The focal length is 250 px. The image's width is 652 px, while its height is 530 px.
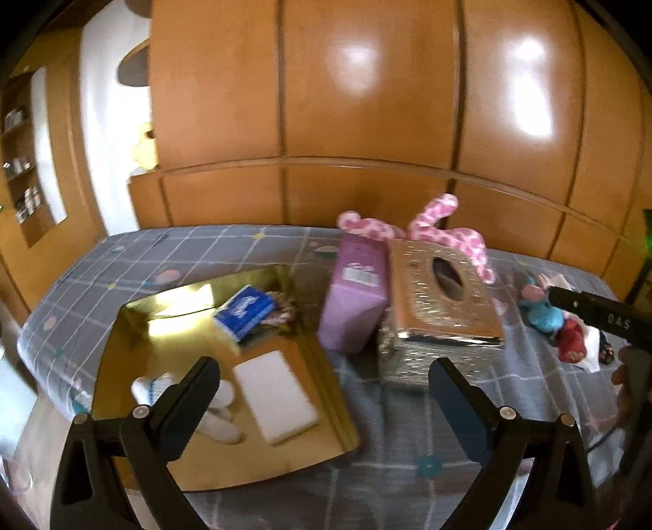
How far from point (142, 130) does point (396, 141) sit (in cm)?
72.8

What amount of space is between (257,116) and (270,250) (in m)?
0.311

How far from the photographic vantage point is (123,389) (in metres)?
0.236

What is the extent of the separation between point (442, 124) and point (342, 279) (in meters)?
0.430

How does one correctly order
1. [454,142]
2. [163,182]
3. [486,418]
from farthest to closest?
[163,182] > [454,142] > [486,418]

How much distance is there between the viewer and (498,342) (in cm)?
18.9

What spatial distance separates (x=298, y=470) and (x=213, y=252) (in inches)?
17.66

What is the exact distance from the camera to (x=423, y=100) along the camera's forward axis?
38.1 centimetres

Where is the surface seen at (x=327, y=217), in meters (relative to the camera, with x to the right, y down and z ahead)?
(0.008, -0.160, 0.588)

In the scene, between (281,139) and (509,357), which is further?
(281,139)

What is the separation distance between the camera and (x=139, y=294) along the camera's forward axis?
1.299 feet

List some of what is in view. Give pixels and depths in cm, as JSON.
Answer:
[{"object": "gold tray", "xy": [135, 326], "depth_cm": 31.8}, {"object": "blue tissue pack", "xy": [245, 312], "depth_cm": 30.7}]

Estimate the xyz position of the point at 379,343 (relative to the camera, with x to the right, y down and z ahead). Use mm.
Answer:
(61, 65, 265)

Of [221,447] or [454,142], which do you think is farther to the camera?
[454,142]

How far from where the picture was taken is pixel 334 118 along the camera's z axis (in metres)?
0.441

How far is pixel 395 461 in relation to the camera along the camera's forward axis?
0.191m

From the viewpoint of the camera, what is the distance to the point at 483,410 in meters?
0.064

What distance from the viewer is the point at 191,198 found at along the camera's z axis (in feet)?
1.971
